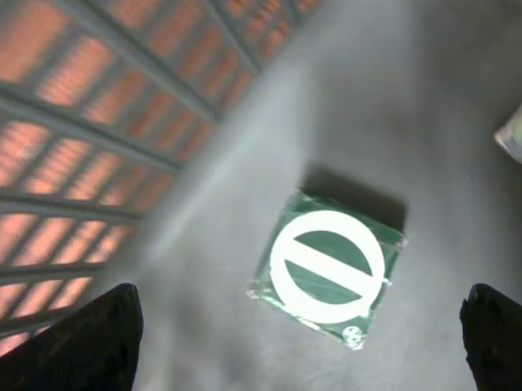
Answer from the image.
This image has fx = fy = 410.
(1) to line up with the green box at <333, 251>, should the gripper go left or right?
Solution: Right
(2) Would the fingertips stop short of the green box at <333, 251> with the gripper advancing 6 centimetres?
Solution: Yes
